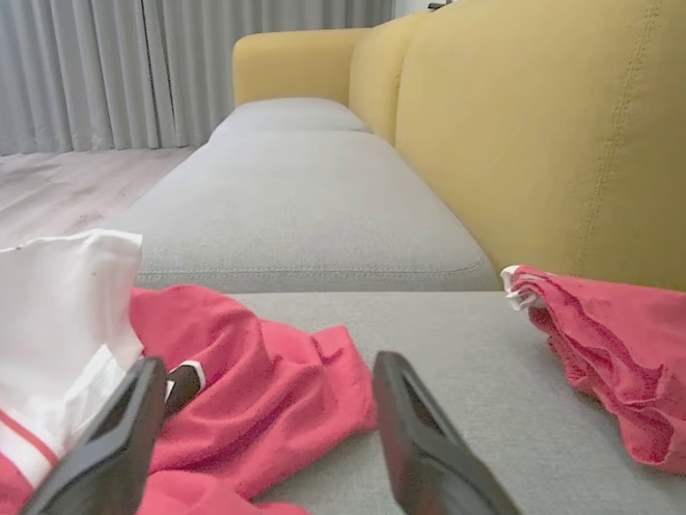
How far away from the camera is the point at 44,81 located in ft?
11.174

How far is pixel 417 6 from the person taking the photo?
9.185 ft

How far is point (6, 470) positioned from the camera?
0.175 meters

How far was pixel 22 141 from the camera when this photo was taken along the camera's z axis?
11.466 feet

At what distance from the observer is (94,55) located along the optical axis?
3.397 metres

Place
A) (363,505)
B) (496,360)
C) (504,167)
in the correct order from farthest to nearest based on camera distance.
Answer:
(504,167), (496,360), (363,505)

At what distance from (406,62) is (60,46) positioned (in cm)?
284.1

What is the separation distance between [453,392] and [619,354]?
0.284 ft

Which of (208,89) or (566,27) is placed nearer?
(566,27)

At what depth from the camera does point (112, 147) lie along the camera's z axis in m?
3.583

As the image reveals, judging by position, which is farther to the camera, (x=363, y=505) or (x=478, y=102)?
(x=478, y=102)

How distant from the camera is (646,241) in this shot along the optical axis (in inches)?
23.71

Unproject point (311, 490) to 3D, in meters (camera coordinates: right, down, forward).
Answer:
(-0.014, 0.108, 0.226)

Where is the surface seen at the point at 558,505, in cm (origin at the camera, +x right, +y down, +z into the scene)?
(9.7, 11.2, 23.3)

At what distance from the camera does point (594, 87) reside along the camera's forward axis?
0.596 m

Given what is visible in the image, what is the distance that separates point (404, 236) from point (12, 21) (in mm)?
3740

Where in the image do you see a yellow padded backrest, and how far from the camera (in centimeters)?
(636, 91), 56.3 centimeters

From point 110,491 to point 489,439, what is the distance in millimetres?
238
